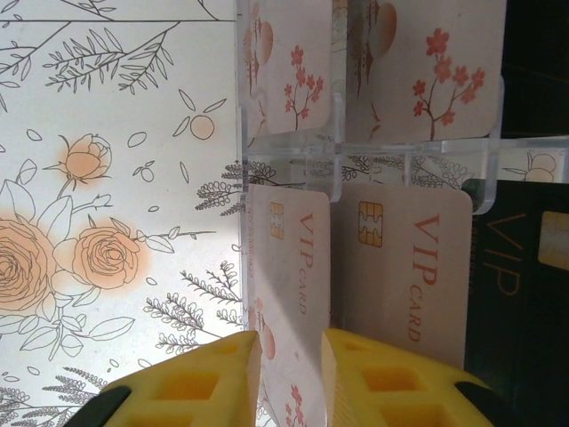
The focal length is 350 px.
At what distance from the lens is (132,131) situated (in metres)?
0.133

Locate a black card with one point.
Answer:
(520, 294)

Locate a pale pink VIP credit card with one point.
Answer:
(284, 267)

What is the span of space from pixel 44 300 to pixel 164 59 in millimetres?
109

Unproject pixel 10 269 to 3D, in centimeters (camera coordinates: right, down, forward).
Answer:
(-11.3, 2.3, 14.0)

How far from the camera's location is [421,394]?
6.0cm

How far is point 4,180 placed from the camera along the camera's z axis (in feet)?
0.442

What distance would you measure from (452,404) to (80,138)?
145 millimetres

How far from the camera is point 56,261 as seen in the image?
0.140 metres

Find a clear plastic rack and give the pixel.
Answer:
[356,156]

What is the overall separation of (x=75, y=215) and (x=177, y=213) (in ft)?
0.135

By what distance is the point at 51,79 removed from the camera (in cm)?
13.0

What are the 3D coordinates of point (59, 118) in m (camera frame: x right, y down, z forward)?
(-0.087, -0.036, 0.132)

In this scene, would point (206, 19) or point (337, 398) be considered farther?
point (206, 19)

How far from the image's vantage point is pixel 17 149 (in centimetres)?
13.3

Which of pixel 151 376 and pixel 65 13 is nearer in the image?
pixel 151 376

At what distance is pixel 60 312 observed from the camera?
0.143 m

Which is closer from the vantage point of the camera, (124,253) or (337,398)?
(337,398)

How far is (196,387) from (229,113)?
9.6 centimetres

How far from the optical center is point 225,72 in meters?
0.130
